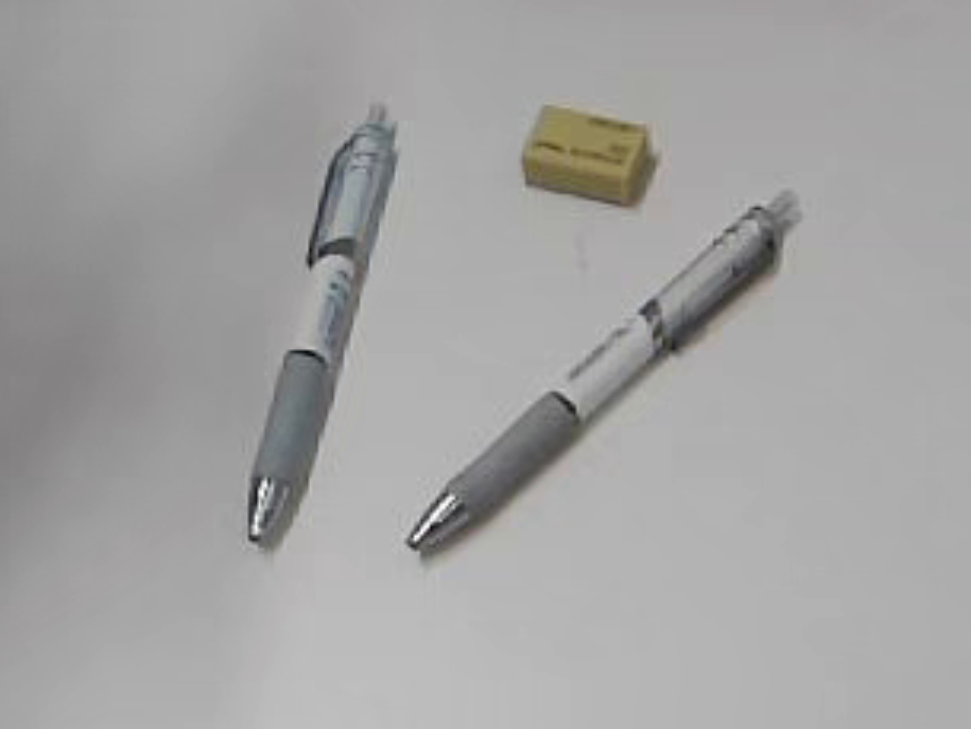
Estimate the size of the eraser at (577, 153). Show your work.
True size ≈ 3.5 cm
Endpoints: (529, 143), (650, 168)
Size in the image = sqrt((650 - 529)^2 + (168 - 143)^2) = 124 px
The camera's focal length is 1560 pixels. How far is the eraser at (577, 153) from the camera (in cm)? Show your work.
Distance from the camera = focal length * true size / size in the image = 1560 * 3.5 / 124 = 44.0 cm
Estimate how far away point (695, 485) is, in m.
0.388
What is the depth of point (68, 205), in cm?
44.5
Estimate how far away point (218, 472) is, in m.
0.396
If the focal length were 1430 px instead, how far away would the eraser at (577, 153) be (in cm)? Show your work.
Distance from the camera = focal length * true size / size in the image = 1430 * 3.5 / 124 = 40.4 cm
